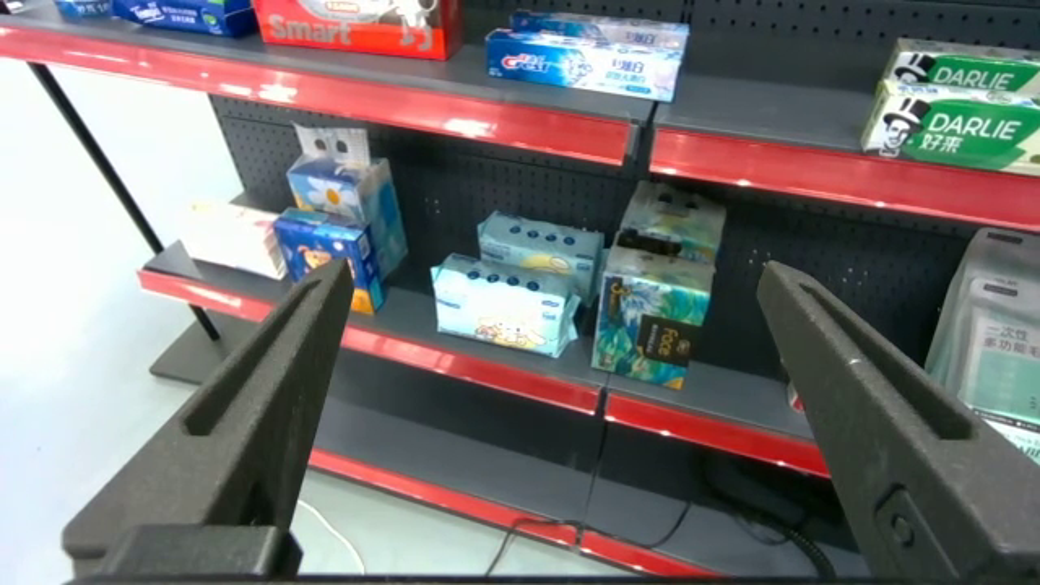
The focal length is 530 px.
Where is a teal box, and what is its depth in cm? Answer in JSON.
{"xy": [655, 299], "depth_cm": 66.5}
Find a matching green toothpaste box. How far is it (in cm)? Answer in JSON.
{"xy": [962, 127], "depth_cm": 41.8}
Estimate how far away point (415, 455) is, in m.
1.083
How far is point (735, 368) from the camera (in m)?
0.800
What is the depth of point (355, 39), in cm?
60.9
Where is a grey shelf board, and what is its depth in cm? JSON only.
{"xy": [738, 397], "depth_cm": 75.6}
